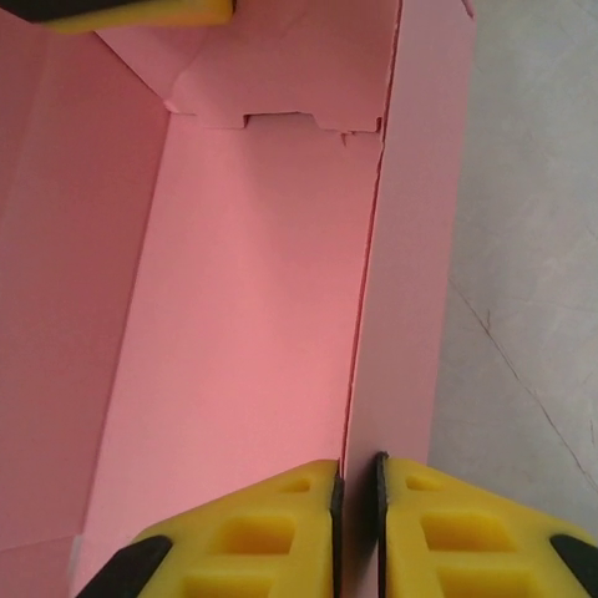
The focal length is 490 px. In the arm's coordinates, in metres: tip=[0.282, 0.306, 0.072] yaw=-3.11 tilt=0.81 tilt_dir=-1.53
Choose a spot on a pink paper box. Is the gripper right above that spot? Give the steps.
Pink paper box: at (234, 312)
Spot straight below the gripper: (359, 485)
Offset right in the picture: about -0.037 m
Offset up in the picture: about 0.048 m
Picture right, in the arm's axes = (cos(yaw), sin(yaw)) = (cos(-3.11), sin(-3.11)) = (-1.000, -0.032)
Picture up, in the arm's axes = (-sin(yaw), cos(yaw)) = (0.032, -1.000)
Move = offset right * picture right + offset up * picture up = -0.037 * (-1.000, -0.032) + 0.048 * (0.032, -1.000) = (0.039, -0.047) m
New position = tip + move = (0.282, 0.306) + (0.039, -0.047) = (0.321, 0.259) m
Distance to move = sqrt(0.039^2 + (-0.047)^2) = 0.061 m
Lined up (within 0.02 m)? 0.061 >= 0.02, so no
